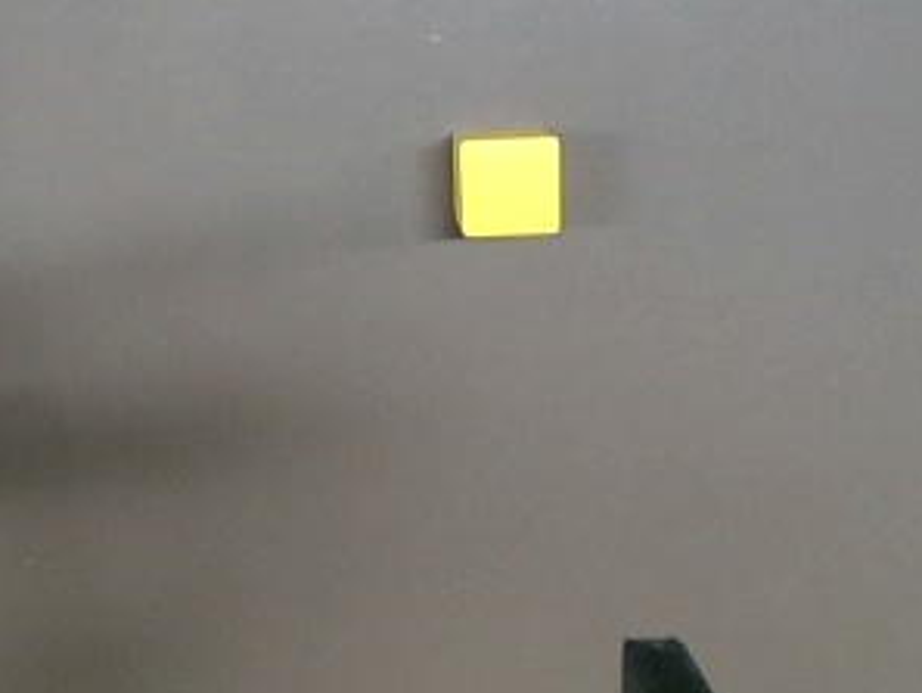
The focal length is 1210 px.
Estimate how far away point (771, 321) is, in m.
0.664
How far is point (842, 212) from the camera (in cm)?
65.3
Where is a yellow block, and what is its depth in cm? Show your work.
Pixel: (504, 172)
Endpoints: (454, 184), (560, 184)
Size in the image = 560 − 454 = 106 px
Physical size ≈ 5.3 cm
Depth = focal length × physical size / size in the image = 1210 × 5.3 / 106 = 60.5 cm
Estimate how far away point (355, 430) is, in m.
0.680
